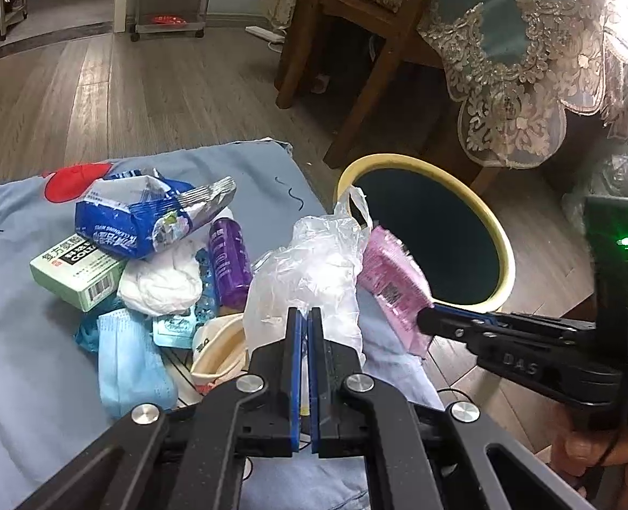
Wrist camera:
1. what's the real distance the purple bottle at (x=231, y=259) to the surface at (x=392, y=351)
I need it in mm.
Straight line: 168 millimetres.
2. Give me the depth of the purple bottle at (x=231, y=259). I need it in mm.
Its depth is about 275 millimetres.
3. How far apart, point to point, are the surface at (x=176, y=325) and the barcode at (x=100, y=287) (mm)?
Around 63 millimetres.
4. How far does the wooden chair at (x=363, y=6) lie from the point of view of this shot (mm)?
Close to 616 millimetres.
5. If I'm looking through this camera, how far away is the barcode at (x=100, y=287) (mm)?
Maybe 193 millimetres.
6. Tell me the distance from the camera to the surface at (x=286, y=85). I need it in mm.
922 millimetres or so.
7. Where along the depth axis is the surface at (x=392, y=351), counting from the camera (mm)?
I'd estimate 294 millimetres.
